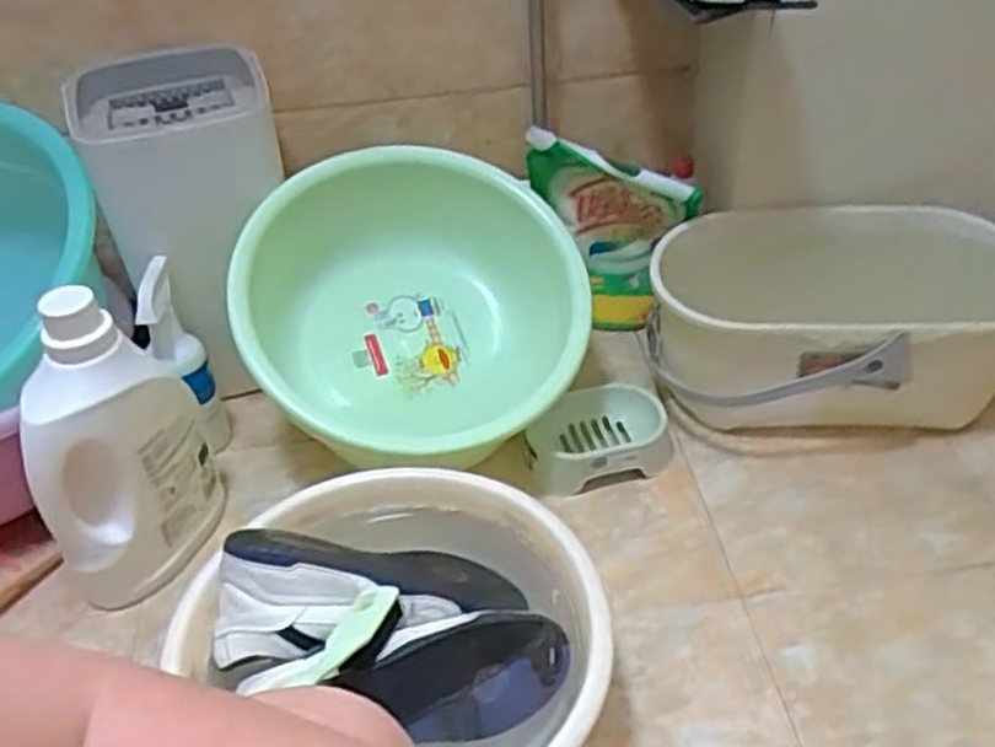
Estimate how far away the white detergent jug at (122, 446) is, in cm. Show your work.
Edge pixels: (43, 295), (176, 575)
Physical span ≈ 30.1 cm
Apparent span = sqrt((176 - 43)^2 + (575 - 295)^2) = 310 px
Focal length ≈ 930 px
Distance from the camera = focal length * physical span / apparent span = 930 * 30.1 / 310 = 90.3 cm
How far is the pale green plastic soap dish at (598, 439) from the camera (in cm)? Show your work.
Edge pixels: (526, 453), (668, 420)
Physical span ≈ 16.5 cm
Apparent span = sqrt((668 - 526)^2 + (453 - 420)^2) = 146 px
Distance from the camera = focal length * physical span / apparent span = 930 * 16.5 / 146 = 105.1 cm
